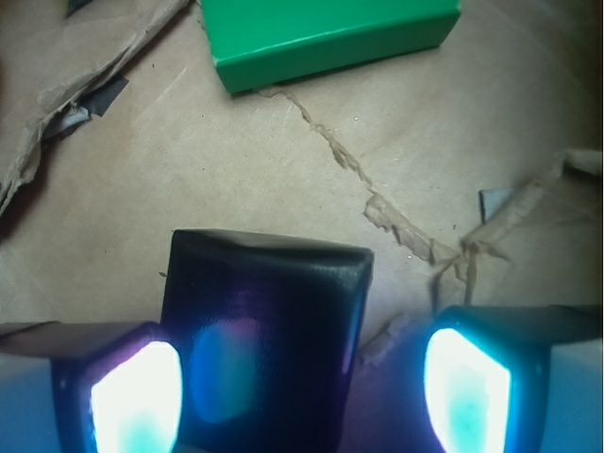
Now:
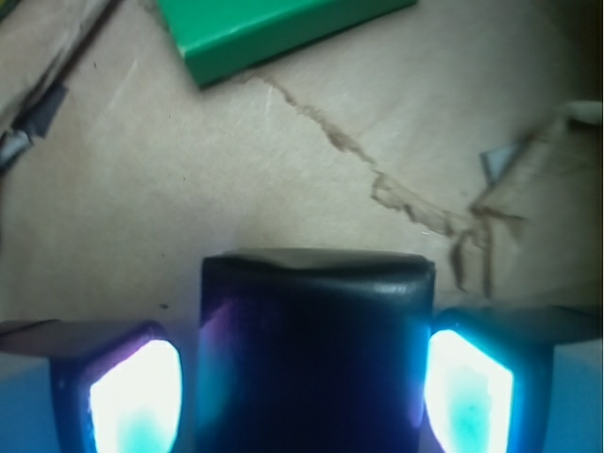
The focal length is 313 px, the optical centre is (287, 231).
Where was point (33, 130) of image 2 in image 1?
[93, 108]
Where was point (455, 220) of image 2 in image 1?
[439, 249]
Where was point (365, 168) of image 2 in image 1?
[362, 186]
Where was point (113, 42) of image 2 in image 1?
[170, 49]
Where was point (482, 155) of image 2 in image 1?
[480, 193]
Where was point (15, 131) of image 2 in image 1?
[78, 105]
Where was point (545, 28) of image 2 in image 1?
[567, 82]
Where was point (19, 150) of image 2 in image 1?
[78, 121]
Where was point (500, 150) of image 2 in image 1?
[499, 191]
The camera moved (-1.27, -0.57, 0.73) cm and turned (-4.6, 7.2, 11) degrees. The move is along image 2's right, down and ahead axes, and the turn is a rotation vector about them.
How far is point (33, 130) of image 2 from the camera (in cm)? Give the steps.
Same point in image 1: (93, 108)
Lens distortion: too large to triangulate
Estimated depth: about 7.0 cm
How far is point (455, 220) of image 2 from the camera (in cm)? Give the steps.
Same point in image 1: (439, 249)
Lens distortion: small
Without the rotation = (439, 249) rotated by (4.6, -7.2, -11) degrees = (392, 199)
Shift in x = 392 - 455 = -63 px
Pixels from centre = 392 - 287 = 105 px
Depth = (focal length * move right - pixels from centre * move ahead) / shift = (313 * (-1.27) - 105 * 0.73) / (-63) = (-397.51 - 76.65) / (-63) = -474.16 / (-63) = 7.5 cm
